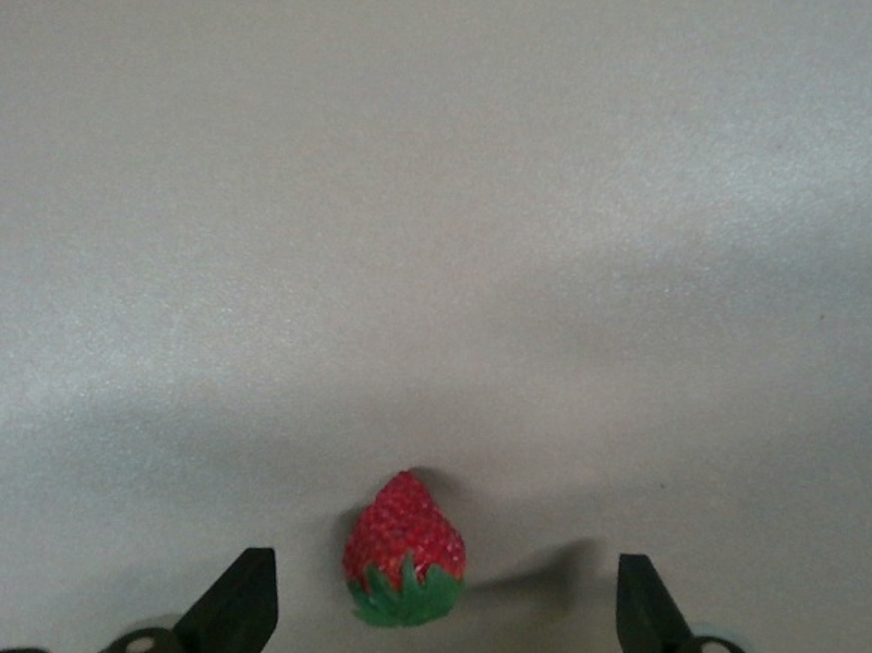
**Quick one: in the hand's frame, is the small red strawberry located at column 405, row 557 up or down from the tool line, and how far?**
Looks like 0.6 inches up.

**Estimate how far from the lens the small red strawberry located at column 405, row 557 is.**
Around 5.7 inches.

